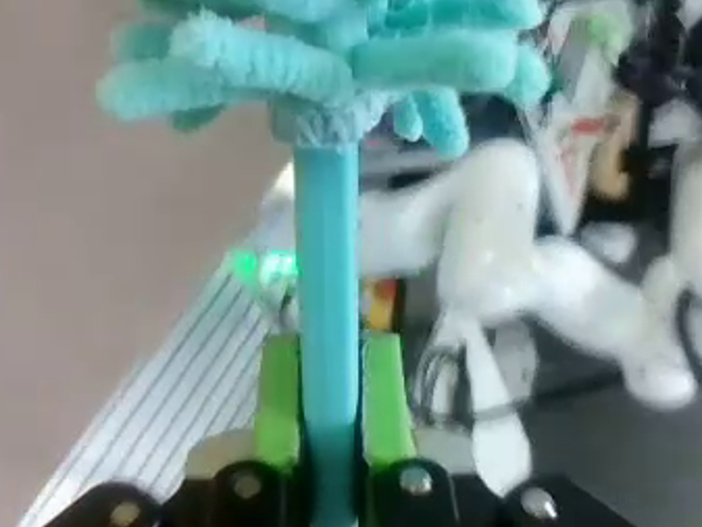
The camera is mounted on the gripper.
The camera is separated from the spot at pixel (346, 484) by 13.5 cm.
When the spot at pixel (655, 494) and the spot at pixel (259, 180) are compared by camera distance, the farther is the spot at pixel (655, 494).
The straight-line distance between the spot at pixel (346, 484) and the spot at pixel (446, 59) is 7.8 cm.
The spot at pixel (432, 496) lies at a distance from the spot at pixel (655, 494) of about 317.1 cm.
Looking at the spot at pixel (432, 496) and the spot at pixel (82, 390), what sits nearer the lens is the spot at pixel (432, 496).
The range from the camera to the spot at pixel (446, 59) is 10.1 cm.
